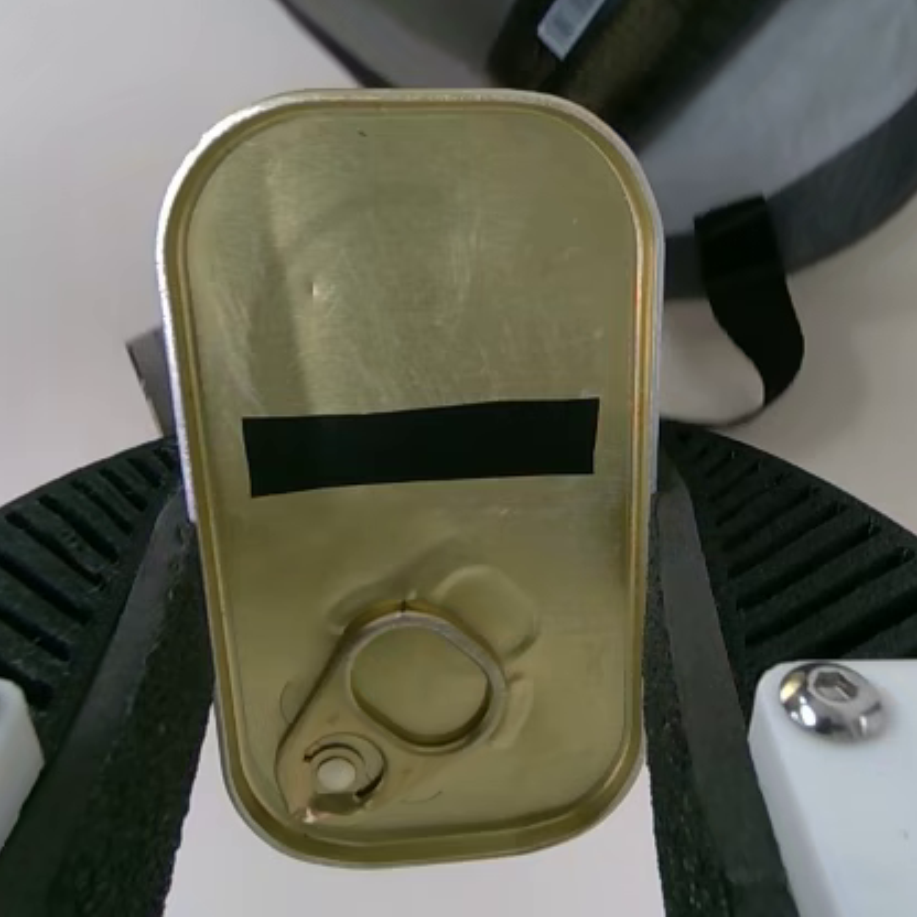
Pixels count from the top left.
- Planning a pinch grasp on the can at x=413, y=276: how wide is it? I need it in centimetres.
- I'd put it at 5.4 centimetres.
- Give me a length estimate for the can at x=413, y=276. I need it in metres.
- I'd say 0.095 metres.
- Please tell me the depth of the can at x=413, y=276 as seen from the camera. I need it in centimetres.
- Maybe 9.8 centimetres.
